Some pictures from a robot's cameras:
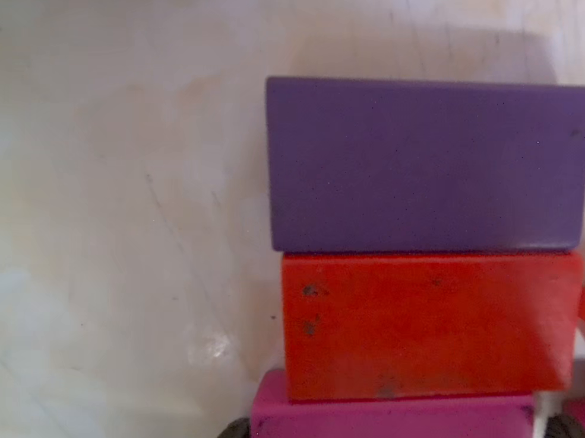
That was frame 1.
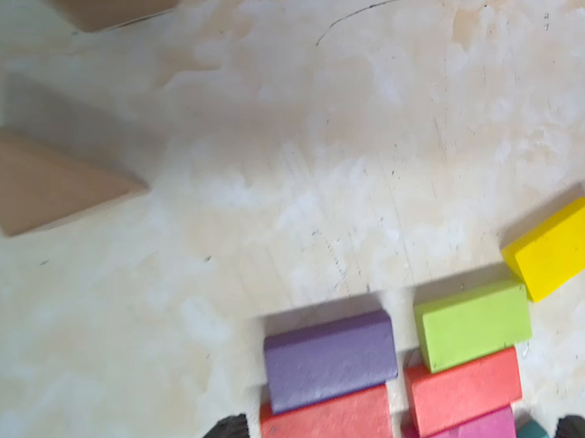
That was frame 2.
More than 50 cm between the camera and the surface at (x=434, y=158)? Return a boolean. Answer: false
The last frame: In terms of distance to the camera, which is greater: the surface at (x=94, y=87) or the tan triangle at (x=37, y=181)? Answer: The surface at (x=94, y=87) lies farther out.
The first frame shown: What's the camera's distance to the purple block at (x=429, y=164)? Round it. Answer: Approximately 7 cm.
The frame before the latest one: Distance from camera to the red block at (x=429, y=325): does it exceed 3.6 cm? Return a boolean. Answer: true
